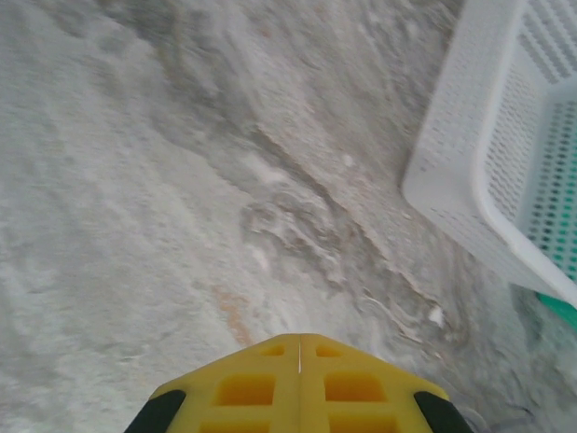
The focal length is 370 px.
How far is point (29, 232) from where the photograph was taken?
0.20m

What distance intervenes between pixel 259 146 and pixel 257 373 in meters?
0.22

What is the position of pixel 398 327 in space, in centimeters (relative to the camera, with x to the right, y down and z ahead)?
(9.9, 10.0, 32.8)

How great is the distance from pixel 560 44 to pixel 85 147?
1.736 ft

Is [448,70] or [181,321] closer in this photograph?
[181,321]

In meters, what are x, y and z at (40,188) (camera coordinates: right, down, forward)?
(-0.136, -0.015, 0.200)

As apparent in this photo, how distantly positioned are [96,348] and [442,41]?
425mm

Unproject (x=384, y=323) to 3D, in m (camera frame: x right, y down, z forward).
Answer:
(0.084, 0.094, 0.319)

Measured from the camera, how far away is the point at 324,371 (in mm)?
71

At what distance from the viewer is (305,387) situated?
6.4 cm

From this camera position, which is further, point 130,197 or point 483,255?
point 483,255

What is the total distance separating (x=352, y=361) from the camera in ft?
0.24

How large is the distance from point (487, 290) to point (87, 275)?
39.1cm

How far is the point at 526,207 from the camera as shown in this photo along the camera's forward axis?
1.428ft

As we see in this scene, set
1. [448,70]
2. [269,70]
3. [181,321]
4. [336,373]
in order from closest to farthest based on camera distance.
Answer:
[336,373] < [181,321] < [269,70] < [448,70]

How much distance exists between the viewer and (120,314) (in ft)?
0.71

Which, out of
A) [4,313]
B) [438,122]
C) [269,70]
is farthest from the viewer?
[438,122]

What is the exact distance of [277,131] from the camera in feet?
0.92

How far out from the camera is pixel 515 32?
0.27m

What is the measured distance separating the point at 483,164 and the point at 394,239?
4.67 inches

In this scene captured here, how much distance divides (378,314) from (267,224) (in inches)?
5.19

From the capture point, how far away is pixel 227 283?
9.85 inches

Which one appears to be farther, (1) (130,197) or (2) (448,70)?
(2) (448,70)
